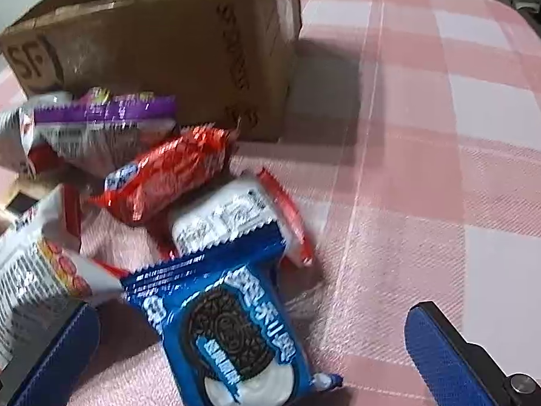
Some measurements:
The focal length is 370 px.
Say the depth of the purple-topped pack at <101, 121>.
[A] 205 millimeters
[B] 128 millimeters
[A] 205 millimeters
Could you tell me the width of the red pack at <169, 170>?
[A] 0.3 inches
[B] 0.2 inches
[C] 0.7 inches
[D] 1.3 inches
[D] 1.3 inches
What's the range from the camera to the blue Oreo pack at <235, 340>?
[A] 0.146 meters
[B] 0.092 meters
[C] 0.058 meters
[A] 0.146 meters
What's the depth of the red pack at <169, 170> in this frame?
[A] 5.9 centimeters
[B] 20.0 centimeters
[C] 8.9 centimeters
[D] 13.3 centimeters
[B] 20.0 centimeters
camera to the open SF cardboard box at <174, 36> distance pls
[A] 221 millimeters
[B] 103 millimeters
[A] 221 millimeters
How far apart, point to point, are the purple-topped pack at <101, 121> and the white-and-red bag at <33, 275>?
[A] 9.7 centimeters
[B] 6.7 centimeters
[A] 9.7 centimeters
